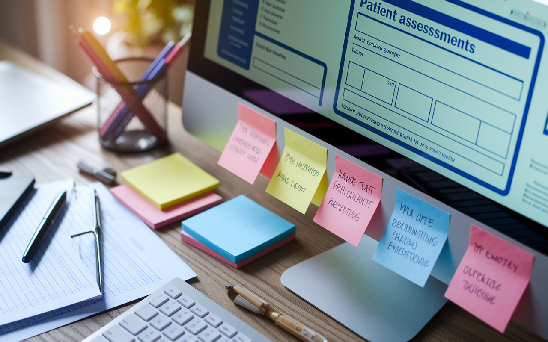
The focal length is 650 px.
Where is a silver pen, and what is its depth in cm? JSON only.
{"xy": [97, 238], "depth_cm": 56.2}
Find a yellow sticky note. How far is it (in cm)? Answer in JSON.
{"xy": [169, 180], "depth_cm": 64.5}
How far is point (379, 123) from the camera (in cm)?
50.5
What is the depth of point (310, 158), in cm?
55.7
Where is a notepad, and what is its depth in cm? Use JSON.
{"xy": [238, 228], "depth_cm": 58.1}
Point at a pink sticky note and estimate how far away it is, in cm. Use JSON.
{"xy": [165, 214], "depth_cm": 60.5}
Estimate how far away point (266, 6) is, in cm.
56.2
